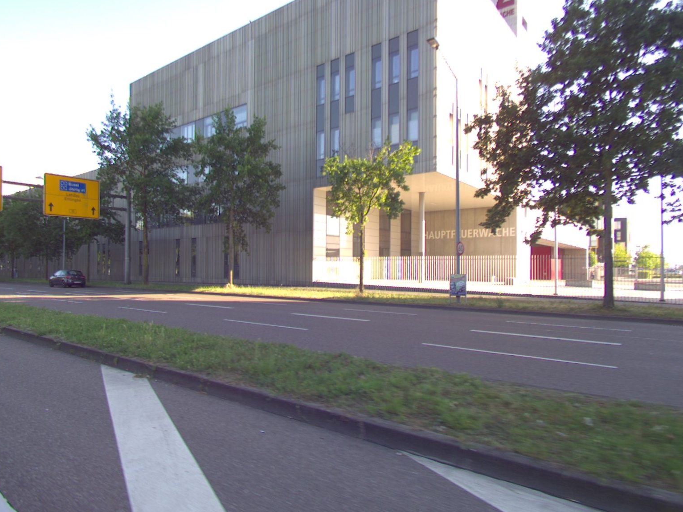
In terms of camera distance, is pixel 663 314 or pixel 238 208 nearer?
pixel 663 314

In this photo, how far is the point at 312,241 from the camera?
32665 millimetres

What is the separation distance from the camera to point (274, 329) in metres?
10.8

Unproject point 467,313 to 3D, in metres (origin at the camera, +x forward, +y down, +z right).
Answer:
(17.56, 2.13, 4.78)

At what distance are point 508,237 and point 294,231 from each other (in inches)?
820

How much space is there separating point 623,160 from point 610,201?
1.70 m

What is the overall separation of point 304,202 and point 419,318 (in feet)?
64.8

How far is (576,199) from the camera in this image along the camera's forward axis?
1852 cm

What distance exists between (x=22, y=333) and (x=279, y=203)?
2701 cm

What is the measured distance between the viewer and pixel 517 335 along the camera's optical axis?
11011 mm

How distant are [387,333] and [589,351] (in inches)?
157

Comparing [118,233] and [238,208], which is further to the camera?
[118,233]

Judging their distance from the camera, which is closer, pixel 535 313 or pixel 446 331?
pixel 446 331

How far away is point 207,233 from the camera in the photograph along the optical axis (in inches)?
1566

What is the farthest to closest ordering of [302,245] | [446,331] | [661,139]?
1. [302,245]
2. [661,139]
3. [446,331]

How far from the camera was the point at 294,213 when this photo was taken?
111 ft

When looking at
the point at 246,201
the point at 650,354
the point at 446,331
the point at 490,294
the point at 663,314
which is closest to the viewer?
the point at 650,354

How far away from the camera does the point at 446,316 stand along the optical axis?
15735 millimetres

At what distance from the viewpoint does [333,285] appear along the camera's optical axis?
103 feet

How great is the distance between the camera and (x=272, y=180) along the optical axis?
28.5m

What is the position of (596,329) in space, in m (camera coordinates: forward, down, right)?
(12.50, 1.91, 6.73)

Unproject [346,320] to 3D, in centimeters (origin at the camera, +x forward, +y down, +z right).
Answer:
(1356, 190, 13)

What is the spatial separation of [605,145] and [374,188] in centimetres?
885
